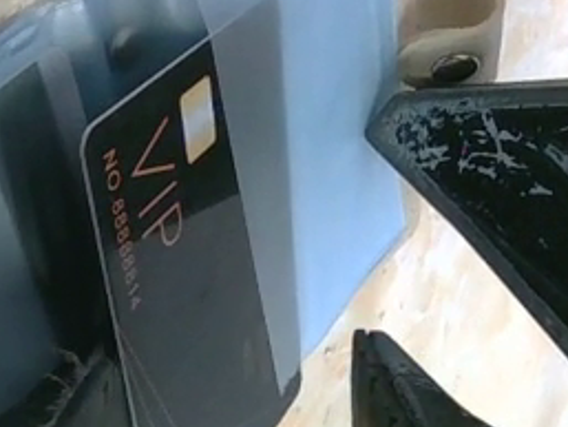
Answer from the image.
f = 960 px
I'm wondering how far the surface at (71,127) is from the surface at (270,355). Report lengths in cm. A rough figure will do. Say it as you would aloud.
seven centimetres
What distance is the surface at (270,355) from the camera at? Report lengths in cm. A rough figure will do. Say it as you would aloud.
nineteen centimetres
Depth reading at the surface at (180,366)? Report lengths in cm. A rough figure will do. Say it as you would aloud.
sixteen centimetres
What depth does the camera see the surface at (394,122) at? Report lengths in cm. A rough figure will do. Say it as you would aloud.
nineteen centimetres
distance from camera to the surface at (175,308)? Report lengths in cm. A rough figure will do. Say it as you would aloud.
fifteen centimetres
